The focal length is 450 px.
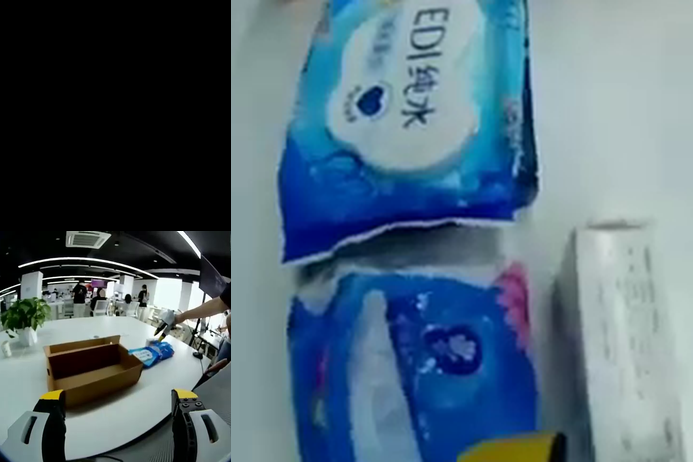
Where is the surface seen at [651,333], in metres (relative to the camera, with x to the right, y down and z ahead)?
(0.056, 0.032, 0.124)

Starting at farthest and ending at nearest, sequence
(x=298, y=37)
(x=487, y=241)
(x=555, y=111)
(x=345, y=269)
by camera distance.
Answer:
(x=298, y=37)
(x=555, y=111)
(x=487, y=241)
(x=345, y=269)

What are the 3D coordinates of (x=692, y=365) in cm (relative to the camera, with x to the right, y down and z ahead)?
(9.8, 6.2, 17.4)

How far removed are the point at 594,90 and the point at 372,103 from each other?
11.7 cm

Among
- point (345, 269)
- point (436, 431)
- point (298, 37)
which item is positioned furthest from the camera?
point (298, 37)

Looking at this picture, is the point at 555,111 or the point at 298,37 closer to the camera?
the point at 555,111

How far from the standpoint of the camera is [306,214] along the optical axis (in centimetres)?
18.1

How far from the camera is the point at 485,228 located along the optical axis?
0.679 feet

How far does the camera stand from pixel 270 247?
21.8 cm

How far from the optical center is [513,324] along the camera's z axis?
0.14 meters

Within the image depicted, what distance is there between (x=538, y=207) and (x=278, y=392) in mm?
155

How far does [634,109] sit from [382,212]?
0.465 feet

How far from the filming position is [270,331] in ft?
0.67

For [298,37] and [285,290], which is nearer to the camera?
[285,290]

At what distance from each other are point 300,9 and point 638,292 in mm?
287

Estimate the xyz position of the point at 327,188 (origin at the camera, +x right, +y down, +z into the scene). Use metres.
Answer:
(-0.058, -0.017, 0.185)

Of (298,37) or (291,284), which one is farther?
(298,37)

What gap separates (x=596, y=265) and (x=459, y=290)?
4.5 cm

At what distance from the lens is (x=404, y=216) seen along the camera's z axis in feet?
0.57

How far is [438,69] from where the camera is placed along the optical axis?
0.659 ft

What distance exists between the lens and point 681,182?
204 millimetres

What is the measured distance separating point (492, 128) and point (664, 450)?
13.9 cm

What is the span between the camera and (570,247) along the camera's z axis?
0.475 ft
